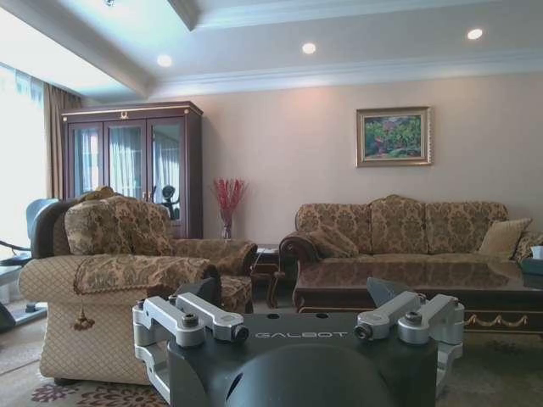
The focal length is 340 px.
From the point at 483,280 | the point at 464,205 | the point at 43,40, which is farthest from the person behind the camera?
the point at 464,205

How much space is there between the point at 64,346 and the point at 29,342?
2.994ft

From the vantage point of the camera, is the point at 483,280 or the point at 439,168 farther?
the point at 439,168

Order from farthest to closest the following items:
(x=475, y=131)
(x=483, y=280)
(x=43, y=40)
1. (x=475, y=131)
2. (x=43, y=40)
3. (x=483, y=280)

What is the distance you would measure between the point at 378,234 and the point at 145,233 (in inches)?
88.83

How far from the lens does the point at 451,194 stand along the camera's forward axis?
3.553m

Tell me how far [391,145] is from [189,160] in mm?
2204

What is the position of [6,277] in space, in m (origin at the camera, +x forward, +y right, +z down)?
(2.529, -2.033, 0.531)

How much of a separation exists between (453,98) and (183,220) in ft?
10.416

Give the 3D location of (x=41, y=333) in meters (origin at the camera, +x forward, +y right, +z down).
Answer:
(2.403, -1.680, 0.911)

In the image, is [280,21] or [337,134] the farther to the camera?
[337,134]

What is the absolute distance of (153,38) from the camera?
122.35 inches

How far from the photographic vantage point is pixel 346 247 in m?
2.969

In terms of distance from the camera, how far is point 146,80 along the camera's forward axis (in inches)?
157.85

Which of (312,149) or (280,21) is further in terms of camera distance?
(312,149)

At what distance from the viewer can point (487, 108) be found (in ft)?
11.522

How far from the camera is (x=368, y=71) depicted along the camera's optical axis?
3689 mm

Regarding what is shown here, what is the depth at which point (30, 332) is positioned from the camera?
2451 mm

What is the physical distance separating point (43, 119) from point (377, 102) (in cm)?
370.6

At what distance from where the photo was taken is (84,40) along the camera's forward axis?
9.852 feet

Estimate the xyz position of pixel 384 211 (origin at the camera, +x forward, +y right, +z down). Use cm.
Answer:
(340.2, 113.9, 3.4)

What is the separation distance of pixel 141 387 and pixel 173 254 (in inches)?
33.19

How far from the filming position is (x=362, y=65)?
12.071 feet
